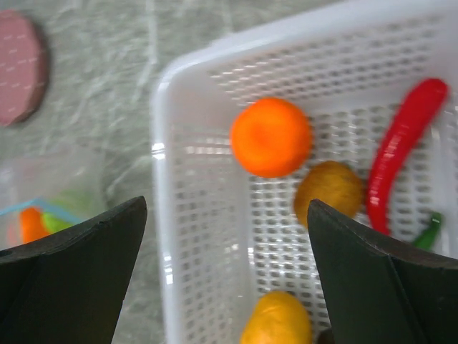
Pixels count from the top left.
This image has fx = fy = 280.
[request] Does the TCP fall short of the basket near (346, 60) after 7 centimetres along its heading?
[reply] Yes.
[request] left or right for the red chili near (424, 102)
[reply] right
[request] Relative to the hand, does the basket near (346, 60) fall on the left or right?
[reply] right
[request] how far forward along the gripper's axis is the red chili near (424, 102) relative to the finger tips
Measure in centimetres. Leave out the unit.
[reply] 10.1
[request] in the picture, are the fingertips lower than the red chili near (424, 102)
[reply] Yes.
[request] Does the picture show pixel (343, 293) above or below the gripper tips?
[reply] Below.
